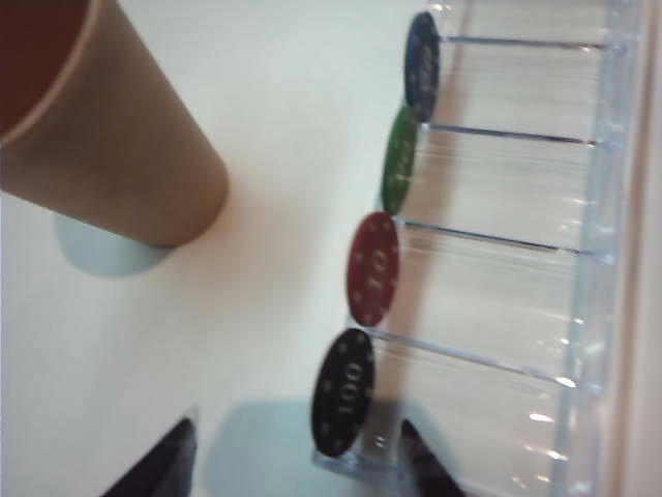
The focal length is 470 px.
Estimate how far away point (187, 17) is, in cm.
24.7
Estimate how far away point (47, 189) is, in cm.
13.5
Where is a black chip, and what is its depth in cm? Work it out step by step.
Pixel: (345, 380)
Edges: (331, 455), (356, 329)
Size in the image = sqrt((356 - 331)^2 + (455 - 329)^2) = 128 px
True size ≈ 3.6 cm
Depth = focal length * true size / size in the image = 470 * 3.6 / 128 = 13.2 cm
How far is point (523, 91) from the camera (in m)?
0.19
